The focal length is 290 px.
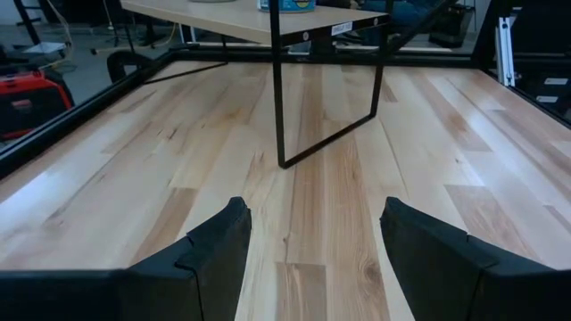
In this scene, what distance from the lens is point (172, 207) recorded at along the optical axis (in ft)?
0.850

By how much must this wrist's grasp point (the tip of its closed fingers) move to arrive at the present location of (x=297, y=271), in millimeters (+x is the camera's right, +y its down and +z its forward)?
(-3, 59, 100)

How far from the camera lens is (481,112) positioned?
40.4 centimetres

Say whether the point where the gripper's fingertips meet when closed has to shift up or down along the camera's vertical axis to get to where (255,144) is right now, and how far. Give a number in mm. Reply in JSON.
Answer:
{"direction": "up", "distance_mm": 41}

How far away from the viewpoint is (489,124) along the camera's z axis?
379mm

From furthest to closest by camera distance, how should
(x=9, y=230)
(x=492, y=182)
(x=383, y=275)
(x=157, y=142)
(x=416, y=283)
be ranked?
(x=157, y=142)
(x=492, y=182)
(x=9, y=230)
(x=383, y=275)
(x=416, y=283)

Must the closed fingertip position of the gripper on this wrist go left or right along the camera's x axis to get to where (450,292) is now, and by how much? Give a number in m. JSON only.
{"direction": "right", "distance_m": 0.028}

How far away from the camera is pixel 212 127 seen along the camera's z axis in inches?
14.63

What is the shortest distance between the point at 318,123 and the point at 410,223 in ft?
0.993

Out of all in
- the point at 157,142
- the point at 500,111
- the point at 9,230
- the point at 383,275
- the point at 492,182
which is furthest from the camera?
the point at 500,111

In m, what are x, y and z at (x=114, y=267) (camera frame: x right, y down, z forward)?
(-0.128, 0.077, 0.211)

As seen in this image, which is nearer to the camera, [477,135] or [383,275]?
[383,275]

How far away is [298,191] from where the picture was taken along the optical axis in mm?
277

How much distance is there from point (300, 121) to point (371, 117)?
0.096 meters

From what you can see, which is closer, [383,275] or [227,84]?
[383,275]

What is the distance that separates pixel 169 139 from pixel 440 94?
1.329 feet

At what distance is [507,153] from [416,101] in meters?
0.146

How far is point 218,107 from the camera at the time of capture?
41.6cm

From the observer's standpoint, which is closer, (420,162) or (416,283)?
(416,283)

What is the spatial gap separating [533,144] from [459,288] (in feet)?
1.252

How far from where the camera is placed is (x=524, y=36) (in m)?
0.628

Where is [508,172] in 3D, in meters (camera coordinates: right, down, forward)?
(0.231, 0.009, 0.300)

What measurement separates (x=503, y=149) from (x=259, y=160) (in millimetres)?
283

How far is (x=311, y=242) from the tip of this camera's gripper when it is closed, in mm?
128

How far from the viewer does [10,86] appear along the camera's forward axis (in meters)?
1.412

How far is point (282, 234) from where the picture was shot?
23.6cm

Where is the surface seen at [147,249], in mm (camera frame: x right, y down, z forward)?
(-109, 67, 224)
